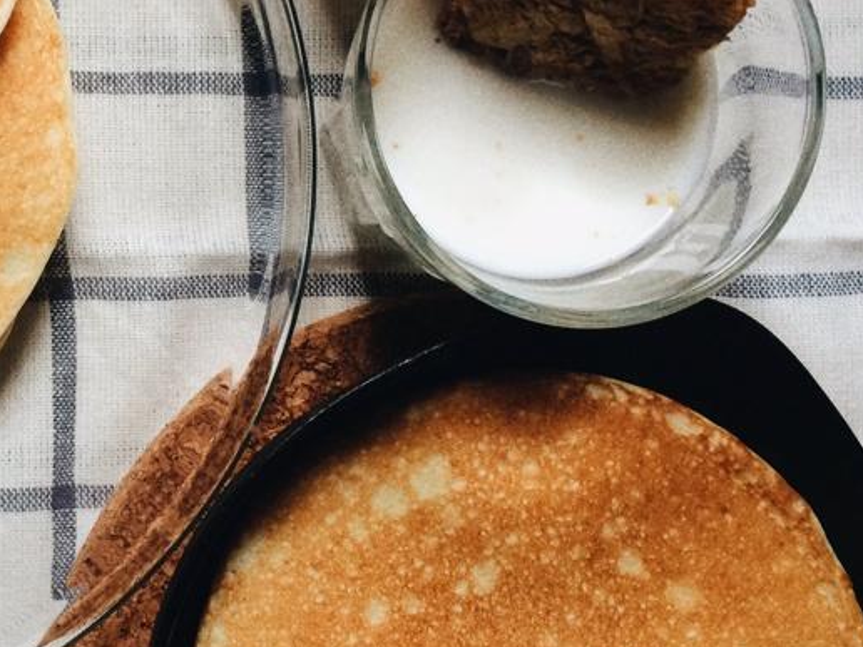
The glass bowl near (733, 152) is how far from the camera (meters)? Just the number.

0.404

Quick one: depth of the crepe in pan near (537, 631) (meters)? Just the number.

0.405

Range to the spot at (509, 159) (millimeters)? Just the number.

398

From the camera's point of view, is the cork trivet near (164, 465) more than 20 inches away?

No.

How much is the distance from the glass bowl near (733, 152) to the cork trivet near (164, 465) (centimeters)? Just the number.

13.0

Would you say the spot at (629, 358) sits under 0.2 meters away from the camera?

No.

